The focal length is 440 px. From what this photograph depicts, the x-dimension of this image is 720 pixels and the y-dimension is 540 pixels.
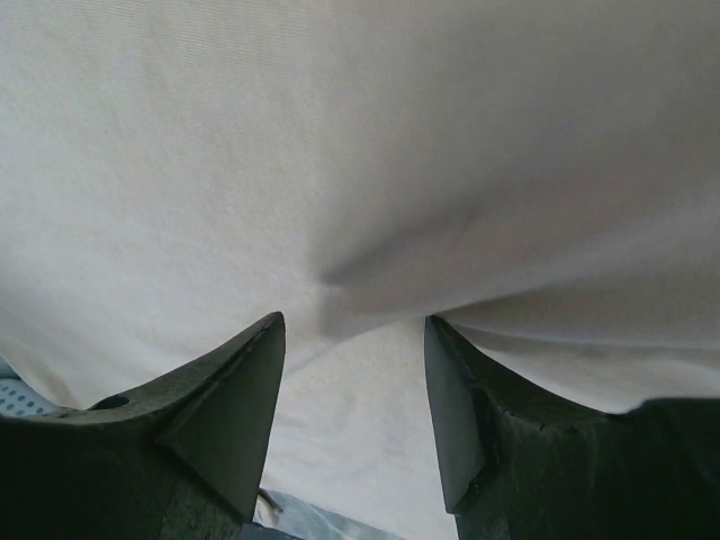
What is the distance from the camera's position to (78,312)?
0.28 meters

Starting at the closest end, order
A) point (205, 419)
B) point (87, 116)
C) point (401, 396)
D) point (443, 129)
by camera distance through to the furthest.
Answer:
point (205, 419), point (443, 129), point (87, 116), point (401, 396)

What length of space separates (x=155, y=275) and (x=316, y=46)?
0.483 feet

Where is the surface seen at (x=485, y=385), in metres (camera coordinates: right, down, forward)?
(0.022, 0.023, 0.085)

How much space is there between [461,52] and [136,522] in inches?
4.02

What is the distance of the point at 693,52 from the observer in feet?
0.26

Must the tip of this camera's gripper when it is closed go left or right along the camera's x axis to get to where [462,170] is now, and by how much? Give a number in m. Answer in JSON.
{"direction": "right", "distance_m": 0.029}

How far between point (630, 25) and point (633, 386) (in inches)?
3.95

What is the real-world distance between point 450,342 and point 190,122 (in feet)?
0.34

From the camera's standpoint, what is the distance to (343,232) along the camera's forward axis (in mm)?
141

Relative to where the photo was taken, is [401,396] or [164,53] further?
[401,396]

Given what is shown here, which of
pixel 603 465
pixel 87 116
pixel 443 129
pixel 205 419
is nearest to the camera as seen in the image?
pixel 603 465

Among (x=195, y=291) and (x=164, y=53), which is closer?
(x=164, y=53)

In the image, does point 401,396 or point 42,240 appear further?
point 42,240

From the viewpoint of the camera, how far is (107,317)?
0.882ft

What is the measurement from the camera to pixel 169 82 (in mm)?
131

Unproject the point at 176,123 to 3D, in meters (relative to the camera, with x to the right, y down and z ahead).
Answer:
(-0.062, -0.046, 0.140)

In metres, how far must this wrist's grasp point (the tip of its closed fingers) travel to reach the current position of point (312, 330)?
0.04

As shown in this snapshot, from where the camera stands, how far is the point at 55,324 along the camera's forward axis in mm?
321

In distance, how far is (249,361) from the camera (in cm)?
10.6

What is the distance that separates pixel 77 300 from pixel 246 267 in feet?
0.55

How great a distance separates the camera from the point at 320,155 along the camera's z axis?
12.6 cm

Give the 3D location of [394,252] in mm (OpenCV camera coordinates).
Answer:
(8, -5, 137)

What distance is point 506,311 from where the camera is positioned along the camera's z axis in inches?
5.26

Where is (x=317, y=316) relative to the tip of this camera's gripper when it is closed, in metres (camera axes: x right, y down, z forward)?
(-0.015, 0.001, 0.026)

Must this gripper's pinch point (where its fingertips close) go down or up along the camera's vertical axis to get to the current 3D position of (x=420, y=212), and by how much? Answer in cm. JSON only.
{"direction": "up", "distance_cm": 3.4}

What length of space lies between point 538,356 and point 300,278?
8.6 centimetres
